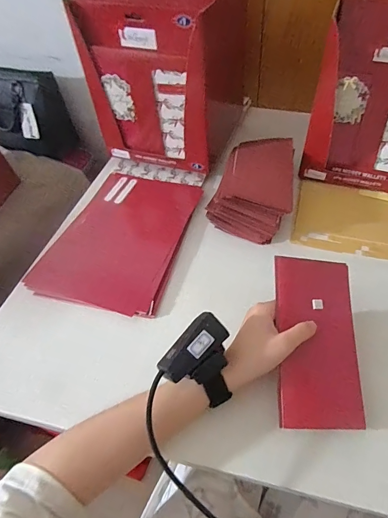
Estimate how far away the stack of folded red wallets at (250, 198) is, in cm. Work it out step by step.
Edge pixels: (256, 139), (256, 244)
Physical size ≈ 17.0 cm
Size in pixels = 244 - 139 = 105 px
Focal length ≈ 340 px
Distance = focal length · physical size / size in pixels = 340 · 17.0 / 105 = 55.0 cm
